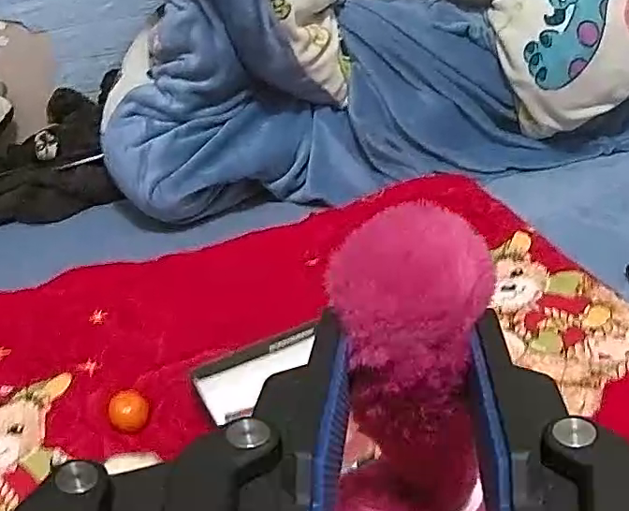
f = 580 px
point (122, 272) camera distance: 715 millimeters
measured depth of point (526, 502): 67 millimeters
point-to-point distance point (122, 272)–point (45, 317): 121 millimeters
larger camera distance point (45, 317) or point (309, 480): point (45, 317)
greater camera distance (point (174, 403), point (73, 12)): point (73, 12)
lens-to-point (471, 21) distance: 977 millimeters
